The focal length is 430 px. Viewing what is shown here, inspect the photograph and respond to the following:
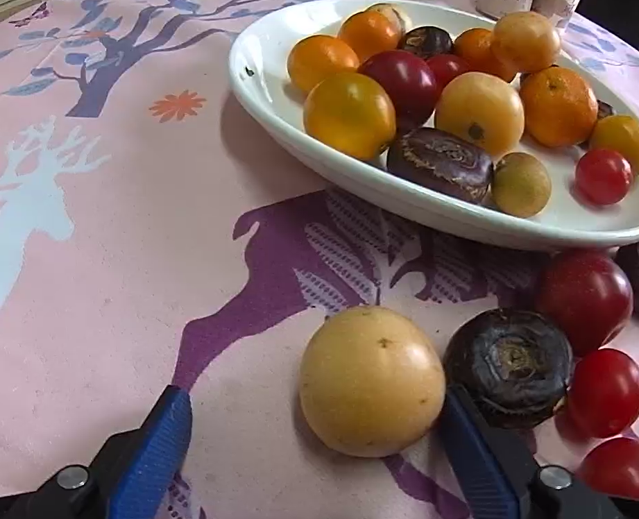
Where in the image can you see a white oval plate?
(626, 224)

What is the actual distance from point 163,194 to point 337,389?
0.404ft

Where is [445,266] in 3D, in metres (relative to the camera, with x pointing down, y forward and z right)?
(0.002, 0.162, 0.049)

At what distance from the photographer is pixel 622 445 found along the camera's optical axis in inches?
3.71

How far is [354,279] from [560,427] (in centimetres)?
9.2

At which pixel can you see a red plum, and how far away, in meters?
(586, 302), 0.120 meters

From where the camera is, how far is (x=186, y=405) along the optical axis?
0.368 ft

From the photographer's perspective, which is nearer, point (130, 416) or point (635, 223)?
point (130, 416)

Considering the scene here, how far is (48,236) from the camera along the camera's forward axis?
0.16 m

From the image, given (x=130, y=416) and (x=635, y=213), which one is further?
(x=635, y=213)

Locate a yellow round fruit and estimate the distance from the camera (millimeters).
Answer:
(371,381), 96 millimeters

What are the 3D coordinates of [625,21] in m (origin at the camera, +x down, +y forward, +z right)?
(-0.872, 1.052, 1.088)

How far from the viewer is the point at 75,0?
15.88 inches

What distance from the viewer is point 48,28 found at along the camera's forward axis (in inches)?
13.93

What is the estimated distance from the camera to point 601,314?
0.12m

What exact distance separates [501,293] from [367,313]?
7.3 centimetres

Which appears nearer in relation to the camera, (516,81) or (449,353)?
(449,353)

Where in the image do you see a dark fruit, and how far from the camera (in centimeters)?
(510,366), 11.4 centimeters

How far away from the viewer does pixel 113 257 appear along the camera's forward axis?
154mm

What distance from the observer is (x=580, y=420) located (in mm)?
111

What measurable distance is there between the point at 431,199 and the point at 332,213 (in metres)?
0.06
